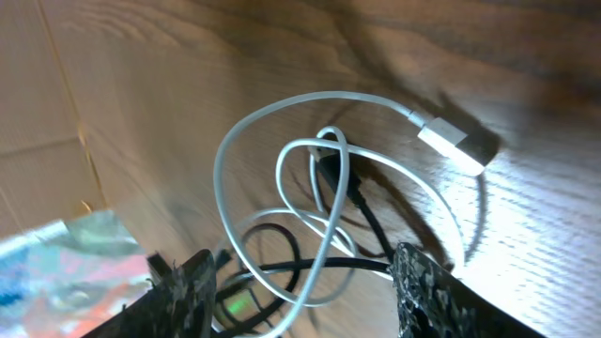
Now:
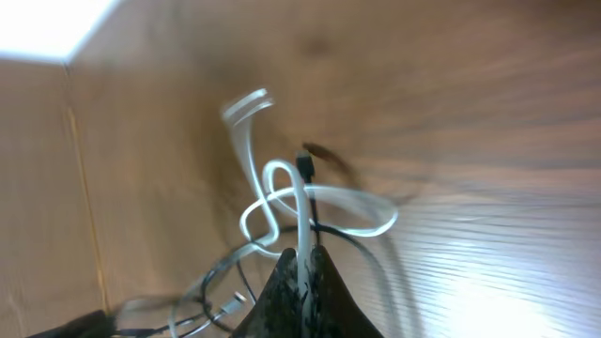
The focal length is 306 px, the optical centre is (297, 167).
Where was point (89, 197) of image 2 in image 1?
[51, 34]
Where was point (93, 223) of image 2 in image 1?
[62, 71]
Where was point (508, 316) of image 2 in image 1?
out of view
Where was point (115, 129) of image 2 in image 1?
out of view
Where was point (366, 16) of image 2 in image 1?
out of view
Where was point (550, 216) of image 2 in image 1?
out of view
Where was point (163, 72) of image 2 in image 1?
out of view
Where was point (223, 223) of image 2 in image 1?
[225, 106]
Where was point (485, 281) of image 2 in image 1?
out of view
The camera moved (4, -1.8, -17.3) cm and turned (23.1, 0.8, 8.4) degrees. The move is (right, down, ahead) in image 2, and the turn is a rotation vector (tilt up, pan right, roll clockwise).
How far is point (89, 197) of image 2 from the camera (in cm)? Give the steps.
Same point in image 1: (51, 34)
Lens distortion: small
With the camera's turn undone = (51, 34) rotated by (-23.1, -0.8, -8.4) degrees = (53, 199)
Parallax in x = 53 - 89 = -36 px
Pixels from centre = 53 - 297 = -244 px
Depth = (focal length * move right - pixels from centre * move ahead) / parallax = (306 * 4 - (-244) * (-17.3)) / (-36) = (1224 - 4221.2) / (-36) = -2997.2 / (-36) = 83.3 cm
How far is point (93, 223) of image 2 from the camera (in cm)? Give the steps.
Same point in image 1: (62, 71)
Lens distortion: small
With the camera's turn undone = (62, 71) rotated by (-23.1, -0.8, -8.4) degrees = (58, 232)
Parallax in x = 58 - 93 = -35 px
Pixels from centre = 58 - 297 = -239 px
Depth = (focal length * move right - pixels from centre * move ahead) / parallax = (306 * 4 - (-239) * (-17.3)) / (-35) = (1224 - 4134.7) / (-35) = -2910.7 / (-35) = 83.2 cm
